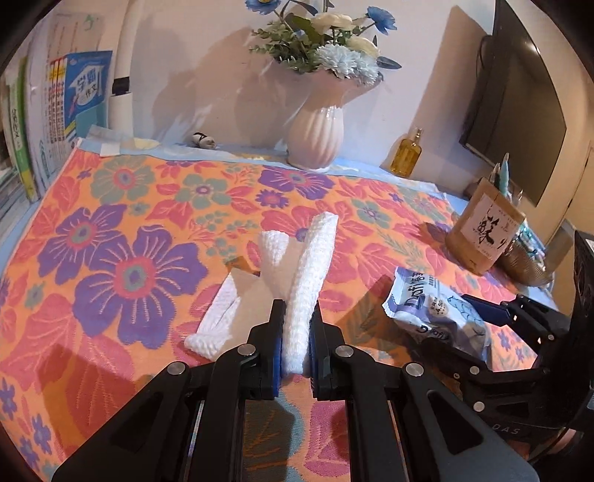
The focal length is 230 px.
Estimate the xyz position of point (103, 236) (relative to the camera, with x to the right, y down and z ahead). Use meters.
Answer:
(-0.179, -0.010, 0.158)

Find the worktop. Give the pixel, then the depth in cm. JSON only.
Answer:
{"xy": [111, 230], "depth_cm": 16.6}

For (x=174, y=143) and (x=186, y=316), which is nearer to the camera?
(x=186, y=316)

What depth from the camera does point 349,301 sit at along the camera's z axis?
0.585 feet

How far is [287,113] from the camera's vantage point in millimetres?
389

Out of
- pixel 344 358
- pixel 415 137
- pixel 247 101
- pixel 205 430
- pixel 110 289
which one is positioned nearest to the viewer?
pixel 205 430

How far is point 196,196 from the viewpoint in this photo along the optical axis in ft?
0.766

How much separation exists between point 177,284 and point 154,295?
0.064 feet

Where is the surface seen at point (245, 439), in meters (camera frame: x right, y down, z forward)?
(-0.026, 0.103, 0.087)

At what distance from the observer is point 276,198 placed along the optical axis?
26.9 centimetres

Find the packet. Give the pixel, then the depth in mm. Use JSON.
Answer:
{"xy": [434, 315], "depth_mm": 126}

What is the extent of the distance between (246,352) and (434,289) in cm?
13.5

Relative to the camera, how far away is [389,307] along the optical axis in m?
0.133

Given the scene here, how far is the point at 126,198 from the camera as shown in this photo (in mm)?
202

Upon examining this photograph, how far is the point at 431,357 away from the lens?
0.413 feet

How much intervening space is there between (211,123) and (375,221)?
34.3cm

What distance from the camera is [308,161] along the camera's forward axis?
0.348m

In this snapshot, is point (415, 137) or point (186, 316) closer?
point (186, 316)

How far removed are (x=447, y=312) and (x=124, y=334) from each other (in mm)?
212
